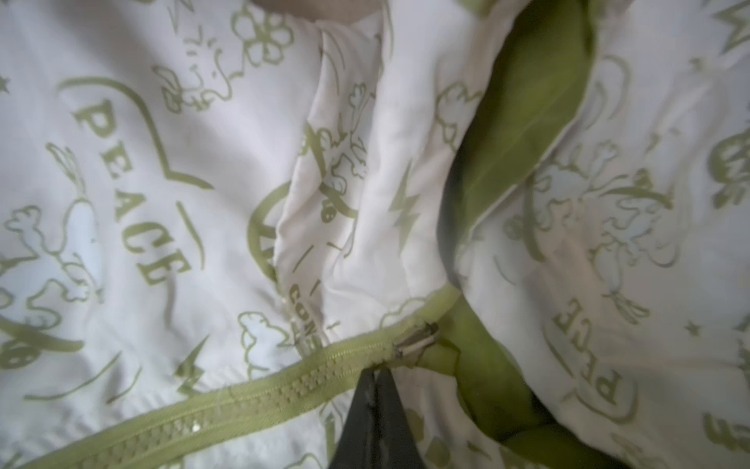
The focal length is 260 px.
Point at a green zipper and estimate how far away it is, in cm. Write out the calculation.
Position in the image: (222, 414)
Endpoints: (242, 383), (261, 429)
Size in pixels = √((261 - 242)² + (429 - 383)²) = 50 px
Physical size ≈ 1.6 cm
Distance from the camera = focal length × physical size / size in pixels = 260 × 1.6 / 50 = 8.3 cm
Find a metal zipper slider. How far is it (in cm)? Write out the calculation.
Position in the image: (423, 337)
Endpoints: (395, 351), (438, 329)
Size in pixels = √((438 - 395)² + (351 - 329)²) = 48 px
Physical size ≈ 1.9 cm
Distance from the camera = focal length × physical size / size in pixels = 260 × 1.9 / 48 = 10.3 cm
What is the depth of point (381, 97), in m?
0.069
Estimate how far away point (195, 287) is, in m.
0.083
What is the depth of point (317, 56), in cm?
7.5
